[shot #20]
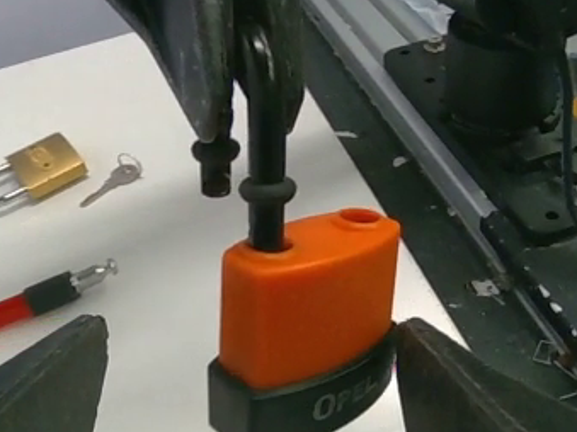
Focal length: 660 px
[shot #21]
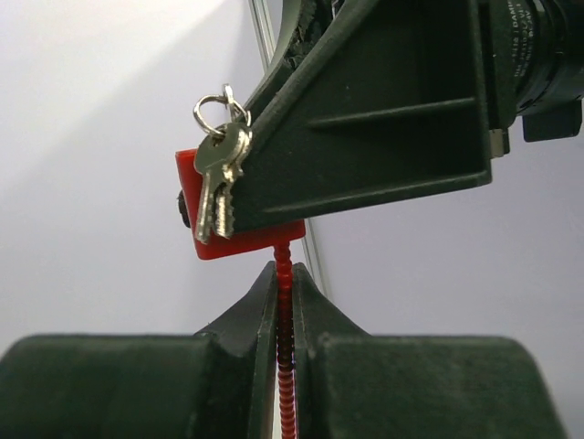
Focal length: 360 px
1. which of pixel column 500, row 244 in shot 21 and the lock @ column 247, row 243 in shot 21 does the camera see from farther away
pixel column 500, row 244 in shot 21
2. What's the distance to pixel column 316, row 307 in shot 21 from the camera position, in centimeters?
approx. 9 cm
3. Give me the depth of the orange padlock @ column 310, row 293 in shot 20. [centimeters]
approx. 12 cm
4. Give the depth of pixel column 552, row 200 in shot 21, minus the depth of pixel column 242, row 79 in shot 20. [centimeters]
36 cm
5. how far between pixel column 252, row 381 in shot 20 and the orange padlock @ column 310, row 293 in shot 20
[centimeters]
approx. 2 cm
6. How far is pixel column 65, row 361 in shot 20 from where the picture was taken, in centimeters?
approx. 11 cm
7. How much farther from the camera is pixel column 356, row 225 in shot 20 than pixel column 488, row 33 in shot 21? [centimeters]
3 cm
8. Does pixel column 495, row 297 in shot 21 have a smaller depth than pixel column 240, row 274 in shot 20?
no
